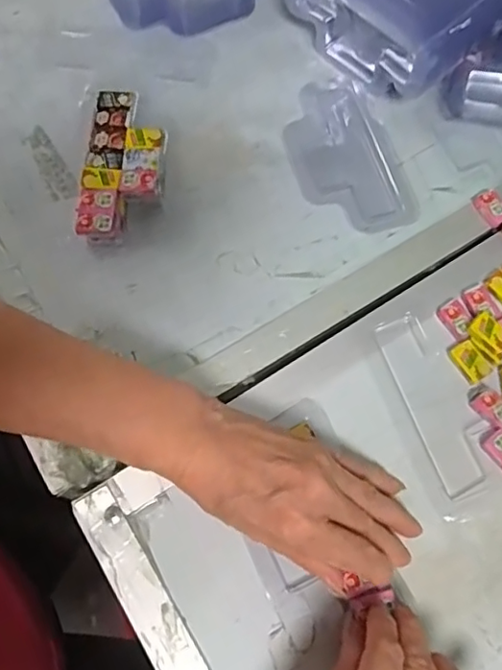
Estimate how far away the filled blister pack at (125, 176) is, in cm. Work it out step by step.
Edge pixels: (132, 92), (110, 242)
Physical size ~ 10.8 cm
Size in pixels = sqrt((132 - 110)**2 + (242 - 92)**2) = 152 px
Focal length ~ 580 px
Depth = focal length * physical size / size in pixels = 580 * 10.8 / 152 = 41.2 cm
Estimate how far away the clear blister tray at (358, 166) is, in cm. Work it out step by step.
Edge pixels: (310, 83), (374, 232)
Physical size ~ 12.3 cm
Size in pixels = sqrt((374 - 310)**2 + (232 - 83)**2) = 162 px
Depth = focal length * physical size / size in pixels = 580 * 12.3 / 162 = 44.0 cm
